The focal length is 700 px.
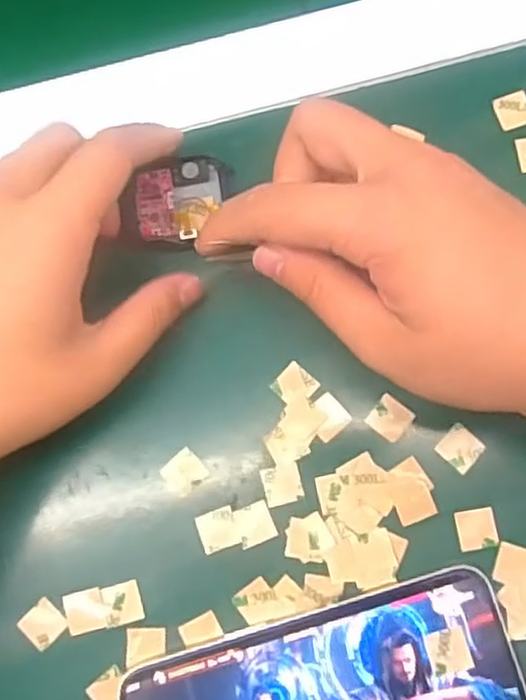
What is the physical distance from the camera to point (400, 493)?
0.910ft

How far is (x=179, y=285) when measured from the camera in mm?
281

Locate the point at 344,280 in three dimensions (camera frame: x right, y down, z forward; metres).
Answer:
(0.027, -0.023, 0.237)

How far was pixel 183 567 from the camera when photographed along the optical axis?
0.918 ft

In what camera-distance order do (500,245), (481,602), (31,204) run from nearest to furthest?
1. (500,245)
2. (31,204)
3. (481,602)

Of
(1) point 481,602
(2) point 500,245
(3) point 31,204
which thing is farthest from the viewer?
(1) point 481,602

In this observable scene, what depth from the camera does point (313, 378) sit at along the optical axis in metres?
0.289

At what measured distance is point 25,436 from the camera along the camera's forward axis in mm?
242

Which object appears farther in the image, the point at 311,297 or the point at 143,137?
the point at 143,137

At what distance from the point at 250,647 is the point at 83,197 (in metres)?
0.176

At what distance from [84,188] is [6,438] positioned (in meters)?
0.090

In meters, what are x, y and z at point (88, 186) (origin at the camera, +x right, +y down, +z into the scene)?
(-0.061, -0.057, 0.246)

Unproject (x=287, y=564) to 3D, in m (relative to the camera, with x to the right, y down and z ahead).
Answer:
(0.009, 0.085, 0.277)

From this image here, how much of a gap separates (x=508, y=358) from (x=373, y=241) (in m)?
0.056

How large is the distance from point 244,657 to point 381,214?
17.0cm

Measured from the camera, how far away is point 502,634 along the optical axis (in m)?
0.263

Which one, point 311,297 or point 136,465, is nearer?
point 311,297

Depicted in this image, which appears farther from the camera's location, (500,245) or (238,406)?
(238,406)

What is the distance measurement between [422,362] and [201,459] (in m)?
0.105

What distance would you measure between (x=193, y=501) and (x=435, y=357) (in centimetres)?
11.8

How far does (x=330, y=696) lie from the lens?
0.261m

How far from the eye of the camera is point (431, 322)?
21.9 cm

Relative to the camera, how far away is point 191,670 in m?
0.264
